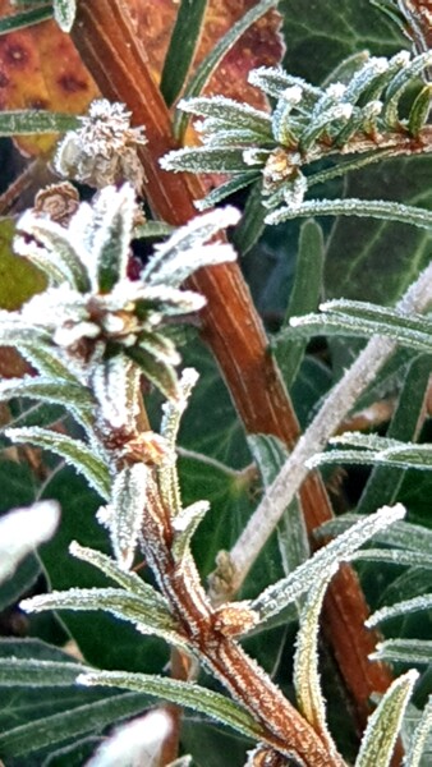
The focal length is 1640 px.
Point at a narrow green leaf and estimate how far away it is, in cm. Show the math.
Position in the image: (309, 661)
Edge pixels: (322, 572), (330, 751)
Size in pixels = √((330 - 322)² + (751 - 572)²) = 179 px
Real size ≈ 1.9 cm
Distance from the camera = focal length × real size / size in pixels = 1640 × 1.9 / 179 = 17.4 cm
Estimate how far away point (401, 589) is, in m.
0.252
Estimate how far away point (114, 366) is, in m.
0.139
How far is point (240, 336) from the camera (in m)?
0.245
